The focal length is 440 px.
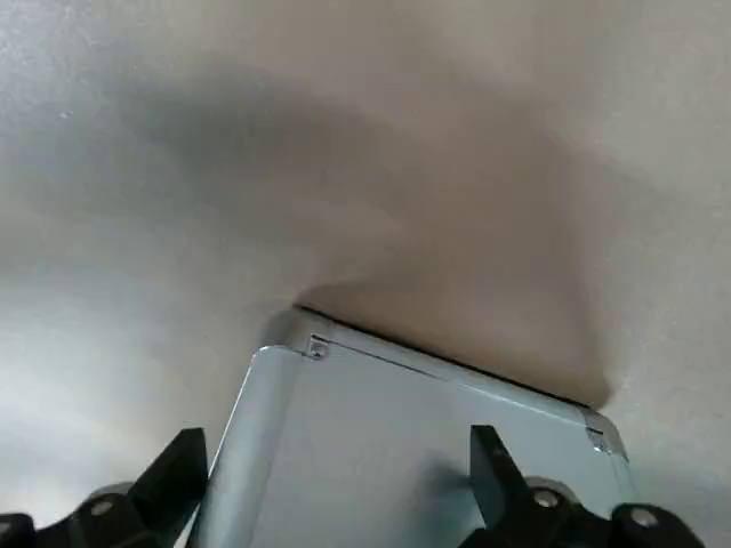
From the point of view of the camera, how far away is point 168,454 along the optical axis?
11.9cm

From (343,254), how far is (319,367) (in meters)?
0.040

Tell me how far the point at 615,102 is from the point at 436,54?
0.046m

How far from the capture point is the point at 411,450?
0.143 meters

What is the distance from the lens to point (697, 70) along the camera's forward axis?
4.00 inches

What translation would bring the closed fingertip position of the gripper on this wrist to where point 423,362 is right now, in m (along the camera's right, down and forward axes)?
(0.030, -0.021, 0.014)

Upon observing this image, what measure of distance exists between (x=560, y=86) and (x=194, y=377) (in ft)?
0.668

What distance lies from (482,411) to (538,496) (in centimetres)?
7.0

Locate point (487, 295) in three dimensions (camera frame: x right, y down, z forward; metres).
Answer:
(0.043, 0.007, 0.159)

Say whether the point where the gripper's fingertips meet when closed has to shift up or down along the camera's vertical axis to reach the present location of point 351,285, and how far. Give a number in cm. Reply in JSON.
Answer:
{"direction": "up", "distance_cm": 5.1}

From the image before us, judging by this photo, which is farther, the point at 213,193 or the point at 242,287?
the point at 242,287

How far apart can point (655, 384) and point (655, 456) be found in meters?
0.064

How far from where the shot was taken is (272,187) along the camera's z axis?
0.458 feet

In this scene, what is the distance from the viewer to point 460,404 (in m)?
0.164

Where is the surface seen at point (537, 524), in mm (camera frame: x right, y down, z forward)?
(34, 50, 87)

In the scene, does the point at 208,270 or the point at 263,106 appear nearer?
the point at 263,106

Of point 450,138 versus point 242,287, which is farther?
point 242,287

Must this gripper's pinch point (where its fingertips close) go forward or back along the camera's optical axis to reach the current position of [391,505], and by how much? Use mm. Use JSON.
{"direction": "back", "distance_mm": 26}

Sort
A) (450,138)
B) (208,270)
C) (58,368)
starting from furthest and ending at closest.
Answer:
1. (58,368)
2. (208,270)
3. (450,138)

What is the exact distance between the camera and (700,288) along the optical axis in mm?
144

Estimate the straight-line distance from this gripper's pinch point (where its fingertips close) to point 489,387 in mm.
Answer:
61

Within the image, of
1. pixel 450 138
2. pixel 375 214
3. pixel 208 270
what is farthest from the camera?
pixel 208 270

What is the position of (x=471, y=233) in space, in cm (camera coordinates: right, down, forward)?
(3.3, -1.4, 14.1)

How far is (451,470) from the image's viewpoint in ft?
0.473

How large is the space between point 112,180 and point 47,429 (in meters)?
0.240

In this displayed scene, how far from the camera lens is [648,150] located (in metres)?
0.116

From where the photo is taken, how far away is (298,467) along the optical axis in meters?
0.125
